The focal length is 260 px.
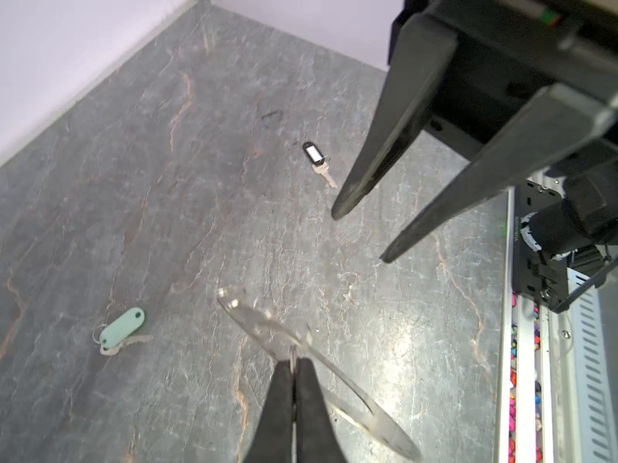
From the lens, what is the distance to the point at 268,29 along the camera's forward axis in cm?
56.5

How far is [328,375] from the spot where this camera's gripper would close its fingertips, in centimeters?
23.2

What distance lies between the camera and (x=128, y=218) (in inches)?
13.16

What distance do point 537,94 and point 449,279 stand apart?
0.333m

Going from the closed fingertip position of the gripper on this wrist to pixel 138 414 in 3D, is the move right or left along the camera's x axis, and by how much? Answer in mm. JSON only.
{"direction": "left", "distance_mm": 167}

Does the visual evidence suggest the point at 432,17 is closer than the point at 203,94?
Yes

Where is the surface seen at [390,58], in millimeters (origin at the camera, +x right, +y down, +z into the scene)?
(33, -67, 110)

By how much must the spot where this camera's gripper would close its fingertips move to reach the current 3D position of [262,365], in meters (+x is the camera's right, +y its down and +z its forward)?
(-0.046, 0.093, 0.197)

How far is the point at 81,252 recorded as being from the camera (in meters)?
0.307

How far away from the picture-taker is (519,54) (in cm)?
8.9

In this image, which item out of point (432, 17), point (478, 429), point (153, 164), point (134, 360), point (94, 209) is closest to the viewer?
point (432, 17)

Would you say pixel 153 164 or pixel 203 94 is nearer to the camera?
pixel 153 164

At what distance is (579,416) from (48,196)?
2.351 feet

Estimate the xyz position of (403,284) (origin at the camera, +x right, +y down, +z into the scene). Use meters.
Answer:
(0.125, 0.066, 0.364)

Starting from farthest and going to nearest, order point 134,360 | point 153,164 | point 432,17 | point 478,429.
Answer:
1. point 153,164
2. point 478,429
3. point 134,360
4. point 432,17

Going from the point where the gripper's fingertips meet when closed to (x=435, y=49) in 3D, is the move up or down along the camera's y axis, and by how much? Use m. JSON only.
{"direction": "up", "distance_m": 0.109}

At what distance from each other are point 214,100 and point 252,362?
406 mm

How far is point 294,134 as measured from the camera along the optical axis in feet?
1.461

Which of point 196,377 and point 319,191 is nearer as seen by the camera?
point 196,377

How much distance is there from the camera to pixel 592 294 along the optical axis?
408 mm

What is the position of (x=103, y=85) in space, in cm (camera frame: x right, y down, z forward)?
(-36.0, -23.8, 42.3)

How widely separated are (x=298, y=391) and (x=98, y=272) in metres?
0.340

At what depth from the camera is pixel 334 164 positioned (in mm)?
431

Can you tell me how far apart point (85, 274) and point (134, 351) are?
113 millimetres

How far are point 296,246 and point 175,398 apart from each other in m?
0.213

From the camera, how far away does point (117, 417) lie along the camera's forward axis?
25.0 centimetres

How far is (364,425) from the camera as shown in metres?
0.288
